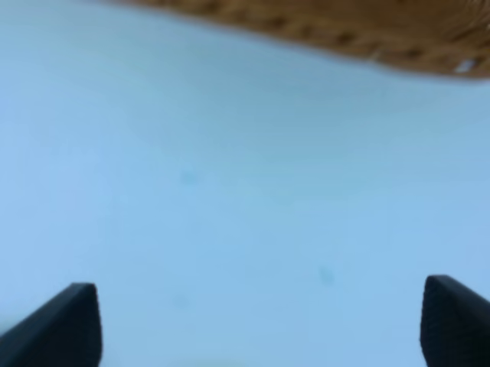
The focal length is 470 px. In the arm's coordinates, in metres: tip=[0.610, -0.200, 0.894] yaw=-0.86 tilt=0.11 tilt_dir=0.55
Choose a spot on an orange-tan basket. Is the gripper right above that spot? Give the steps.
Orange-tan basket: at (427, 36)
Where the gripper would land: (236, 155)
Error right in the picture ≈ 0.095 m
Error up in the picture ≈ 0.069 m
Picture right, in the arm's axes = (cos(yaw), sin(yaw)) = (cos(-0.86), sin(-0.86)) = (0.652, -0.758)
Picture up, in the arm's axes = (-sin(yaw), cos(yaw)) = (0.758, 0.652)
Move = error right × picture right + error up × picture up = 0.095 × (0.652, -0.758) + 0.069 × (0.758, 0.652) = (0.114, -0.027) m
Goal = tip + move = (0.610, -0.200) + (0.114, -0.027) = (0.724, -0.227) m
Length of the move = √(0.114² + (-0.027)²) = 0.117 m
Lined up (within 0.02 m)? 0.117 ≥ 0.02, so no
